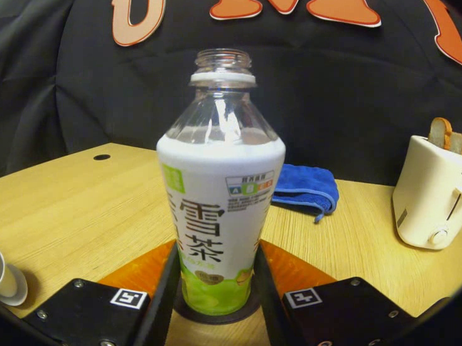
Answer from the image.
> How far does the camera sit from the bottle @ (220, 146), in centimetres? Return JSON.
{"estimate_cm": 7.1}
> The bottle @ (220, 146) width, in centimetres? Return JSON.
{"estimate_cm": 4.8}
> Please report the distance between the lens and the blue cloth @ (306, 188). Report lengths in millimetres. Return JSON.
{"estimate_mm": 263}
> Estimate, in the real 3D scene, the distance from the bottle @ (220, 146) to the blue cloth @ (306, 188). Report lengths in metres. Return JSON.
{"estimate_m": 0.236}
